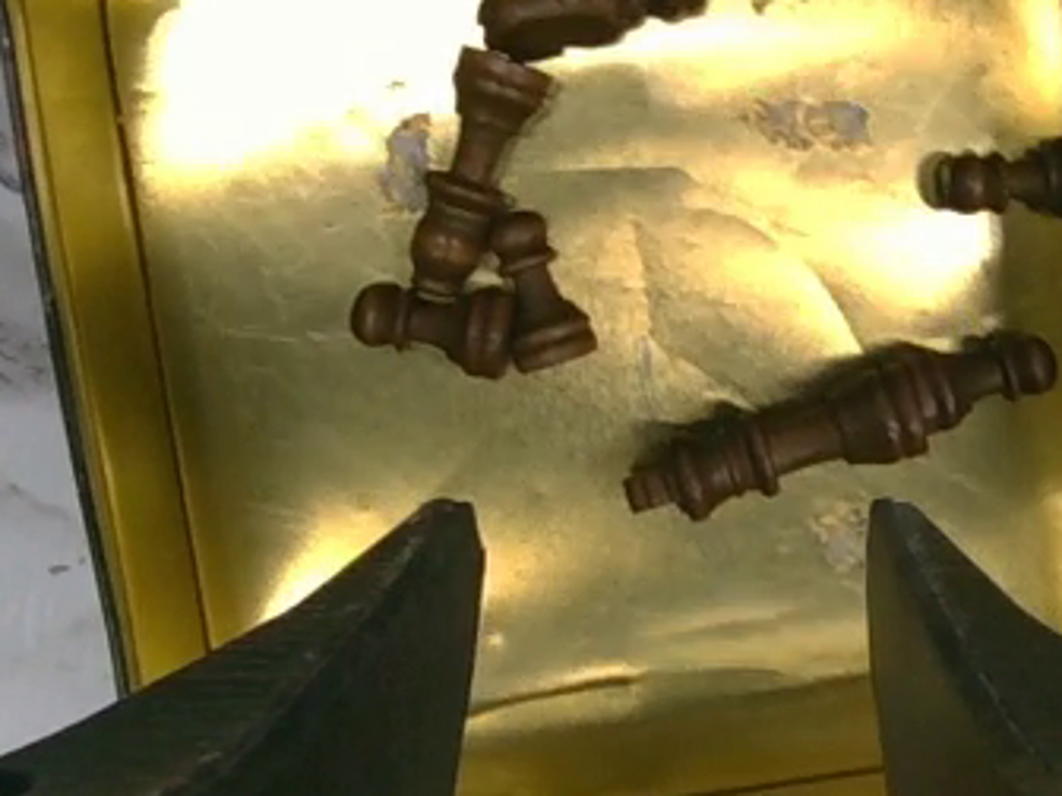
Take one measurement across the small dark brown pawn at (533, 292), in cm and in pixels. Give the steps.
Actual span ≈ 2.8 cm
Edge pixels: (505, 215), (561, 366)
Apparent span = √((561 − 505)² + (366 − 215)²) = 161 px
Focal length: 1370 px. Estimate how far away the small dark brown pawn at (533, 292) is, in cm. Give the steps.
Distance = focal length × actual span ÷ apparent span = 1370 × 2.8 ÷ 161 = 23.8 cm
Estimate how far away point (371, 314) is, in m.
0.24
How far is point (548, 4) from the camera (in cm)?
22.5
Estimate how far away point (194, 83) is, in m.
0.23
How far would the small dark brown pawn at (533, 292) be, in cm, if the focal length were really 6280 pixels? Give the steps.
Distance = focal length × actual span ÷ apparent span = 6280 × 2.8 ÷ 161 = 109.2 cm
